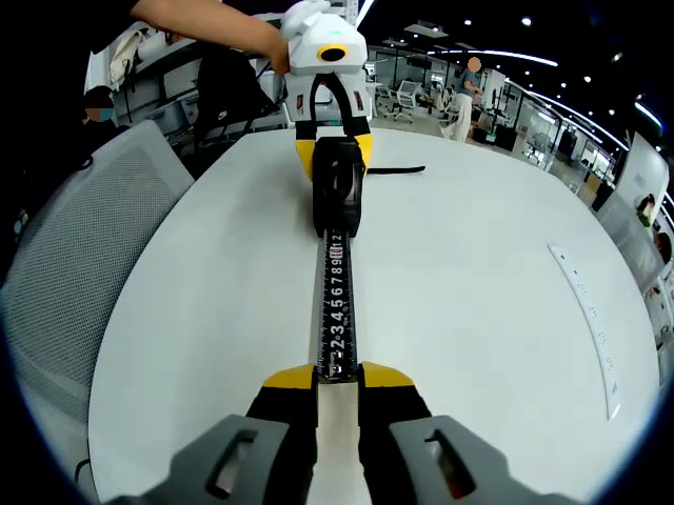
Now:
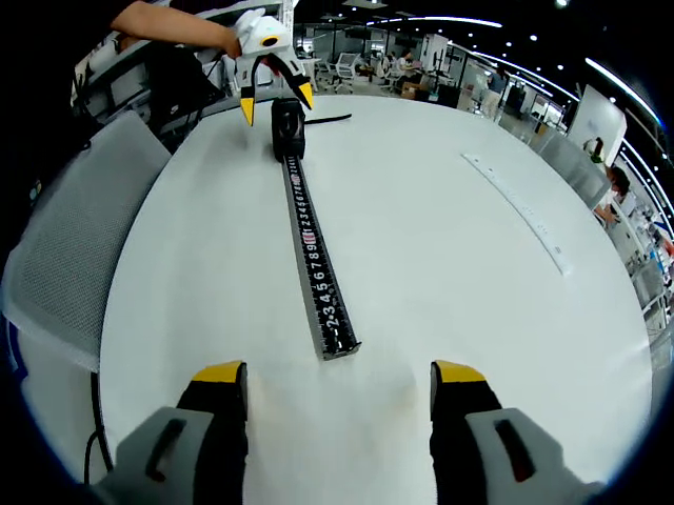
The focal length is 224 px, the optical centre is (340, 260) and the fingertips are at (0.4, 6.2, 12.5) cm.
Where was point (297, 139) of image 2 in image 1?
[350, 206]
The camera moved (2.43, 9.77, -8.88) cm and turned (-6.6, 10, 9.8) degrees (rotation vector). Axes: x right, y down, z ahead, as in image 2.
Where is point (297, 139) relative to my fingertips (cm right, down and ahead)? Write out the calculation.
In image 1: (350, 206)
Lens distortion: too large to triangulate
Depth ≈ 26.3 cm
Right of the camera ≈ -5.8 cm
Down from the camera ≈ -16.2 cm
From the fingertips = (right, down, depth) − fingertips = (-5.8, -16.2, 26.3) − (0.4, 6.2, 12.5) = (-6.2, -22.4, 13.8) cm
Between the fingers? no
